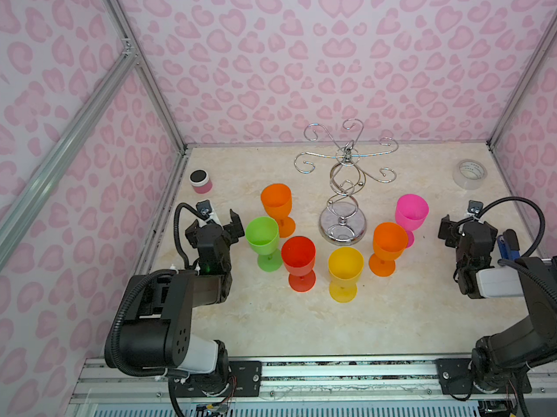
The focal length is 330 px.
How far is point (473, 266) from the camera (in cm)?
74.1
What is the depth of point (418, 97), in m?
1.12
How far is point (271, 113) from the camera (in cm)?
115.7
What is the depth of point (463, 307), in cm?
85.6
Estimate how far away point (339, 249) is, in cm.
77.9
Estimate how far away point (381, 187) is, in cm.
109.8
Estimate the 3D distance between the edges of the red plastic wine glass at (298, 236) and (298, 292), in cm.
19.3
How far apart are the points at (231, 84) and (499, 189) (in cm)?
96.5
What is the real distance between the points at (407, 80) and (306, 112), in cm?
35.7
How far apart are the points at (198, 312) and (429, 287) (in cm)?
61.6
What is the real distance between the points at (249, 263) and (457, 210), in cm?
66.3
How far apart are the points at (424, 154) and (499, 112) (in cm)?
30.1
